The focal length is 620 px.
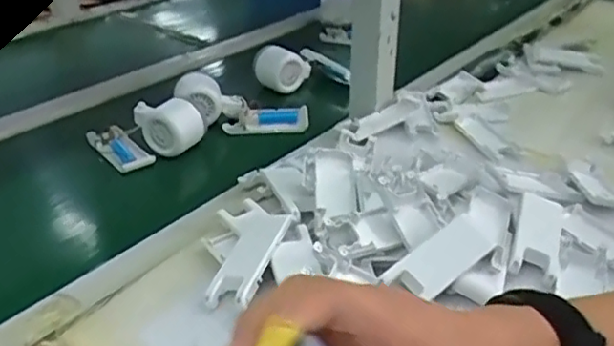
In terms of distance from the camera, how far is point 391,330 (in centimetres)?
27.0

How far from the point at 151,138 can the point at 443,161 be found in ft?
1.046

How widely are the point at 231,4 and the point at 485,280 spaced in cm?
99.3

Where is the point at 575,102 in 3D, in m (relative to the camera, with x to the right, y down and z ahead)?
(0.334, -0.088, 0.773)

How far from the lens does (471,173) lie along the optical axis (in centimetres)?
63.1

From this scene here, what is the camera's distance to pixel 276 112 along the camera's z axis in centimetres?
74.6

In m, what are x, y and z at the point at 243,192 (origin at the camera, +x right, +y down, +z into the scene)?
(-0.062, 0.019, 0.612)

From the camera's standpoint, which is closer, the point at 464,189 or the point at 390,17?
the point at 464,189

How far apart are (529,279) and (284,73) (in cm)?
43.3

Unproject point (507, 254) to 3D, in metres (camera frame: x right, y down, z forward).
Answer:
(0.168, 0.069, 0.519)

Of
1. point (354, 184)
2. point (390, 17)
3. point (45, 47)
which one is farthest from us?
point (45, 47)

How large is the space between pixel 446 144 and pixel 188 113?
0.285 m

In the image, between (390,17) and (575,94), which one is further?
(575,94)

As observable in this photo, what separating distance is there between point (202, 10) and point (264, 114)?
2.410ft

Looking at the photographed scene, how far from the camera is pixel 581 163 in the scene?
64.3cm

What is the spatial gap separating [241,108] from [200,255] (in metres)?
0.276

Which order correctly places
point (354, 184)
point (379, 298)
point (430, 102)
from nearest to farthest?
point (379, 298) → point (354, 184) → point (430, 102)

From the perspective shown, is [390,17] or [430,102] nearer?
[390,17]

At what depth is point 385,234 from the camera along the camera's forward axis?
1.685 feet

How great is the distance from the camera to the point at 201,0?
4.506 feet

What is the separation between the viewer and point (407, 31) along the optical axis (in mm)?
1516

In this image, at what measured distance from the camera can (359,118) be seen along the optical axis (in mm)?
733

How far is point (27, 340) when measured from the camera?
459 mm
